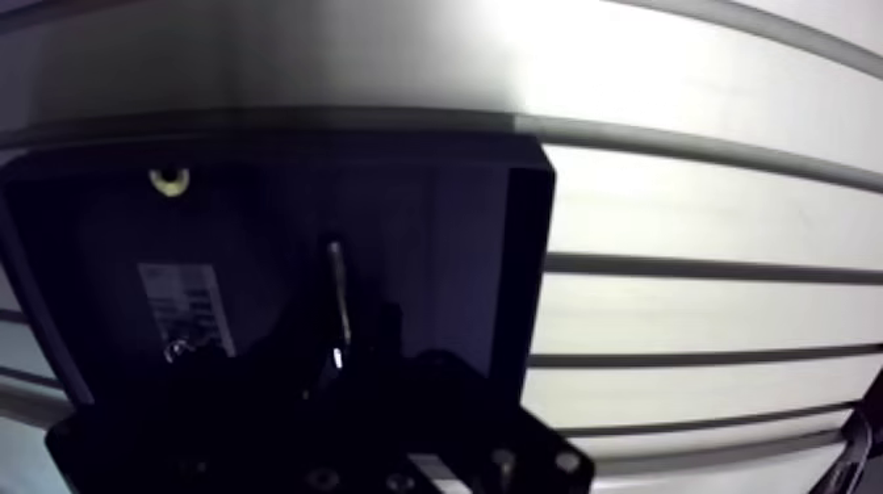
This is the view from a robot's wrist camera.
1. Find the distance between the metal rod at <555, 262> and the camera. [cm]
approx. 18.7 cm
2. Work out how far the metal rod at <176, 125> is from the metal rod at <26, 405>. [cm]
approx. 24.4 cm
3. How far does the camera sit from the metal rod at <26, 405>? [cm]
approx. 24.1 cm
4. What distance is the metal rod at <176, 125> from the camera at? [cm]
approx. 15.7 cm
